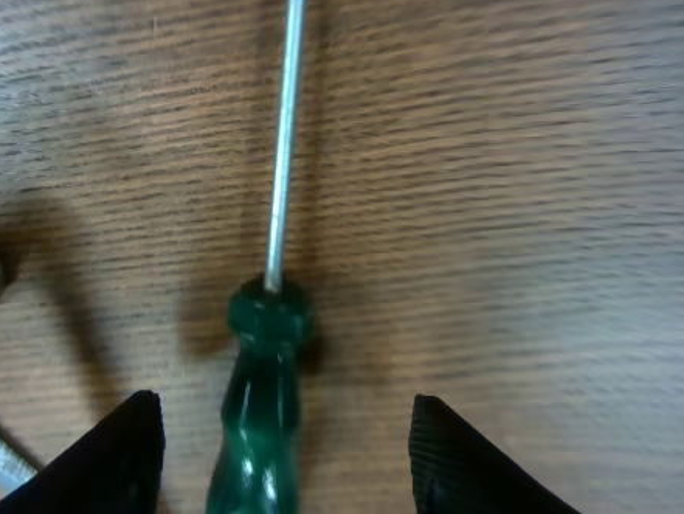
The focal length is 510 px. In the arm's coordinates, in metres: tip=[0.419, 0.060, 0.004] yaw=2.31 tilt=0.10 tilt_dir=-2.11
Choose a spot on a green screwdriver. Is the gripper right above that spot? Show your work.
Green screwdriver: pixel (253, 483)
Spot straight below the gripper: (284, 417)
Offset right in the image ≈ -0.005 m
Offset up in the image ≈ -0.013 m
Image right, in the arm's axes = (cos(yaw), sin(yaw)) = (cos(2.31), sin(2.31)) = (-0.674, 0.739)
Image up, in the arm's axes = (-sin(yaw), cos(yaw)) = (-0.739, -0.674)
Move = offset right · image right + offset up · image up = -0.005 · (-0.674, 0.739) + (-0.013) · (-0.739, -0.674) = (0.013, 0.005) m
New position = tip + move = (0.419, 0.060) + (0.013, 0.005) = (0.432, 0.065) m
Distance to move = √(0.013² + 0.005²) = 0.014 m
Lined up (within 0.02 m)? 0.014 < 0.02, so yes
